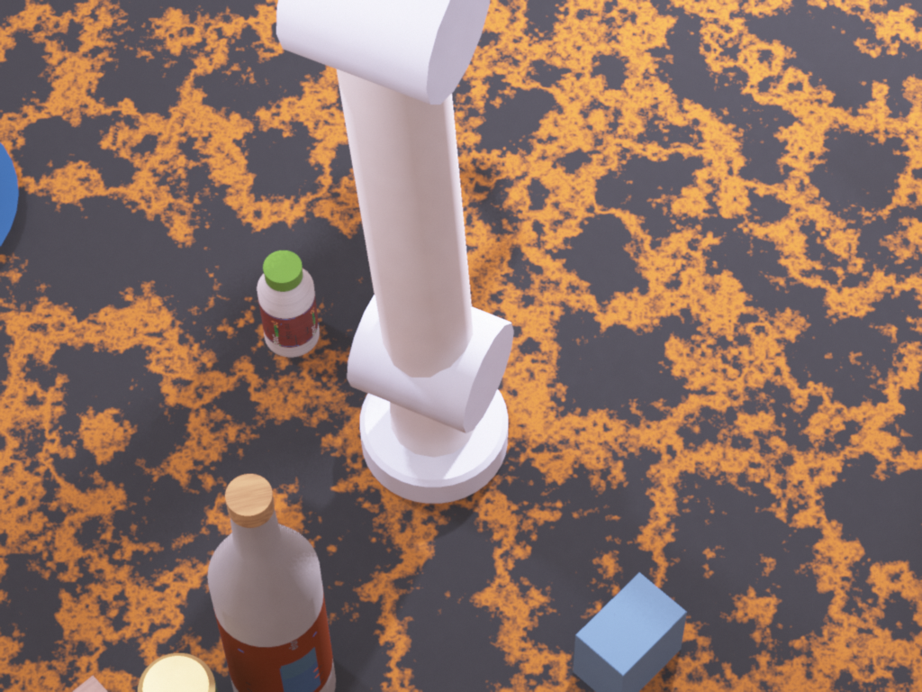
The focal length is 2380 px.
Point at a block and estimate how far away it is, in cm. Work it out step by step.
Pixel: (629, 639)
Opposite edges: (587, 683), (671, 599)
Size in pixels = sqrt((671 - 587)^2 + (683 - 599)^2) = 119 px
Physical size ≈ 9.1 cm
Distance = focal length * physical size / size in pixels = 2380 * 9.1 / 119 = 182.0 cm
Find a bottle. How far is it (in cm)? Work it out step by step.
Pixel: (269, 598)
Opposite edges: (210, 594), (321, 578)
Size in pixels = sqrt((321 - 210)^2 + (594 - 578)^2) = 112 px
Physical size ≈ 7.5 cm
Distance = focal length * physical size / size in pixels = 2380 * 7.5 / 112 = 159.4 cm
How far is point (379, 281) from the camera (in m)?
1.613
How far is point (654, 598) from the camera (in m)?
1.727
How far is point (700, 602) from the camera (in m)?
1.799
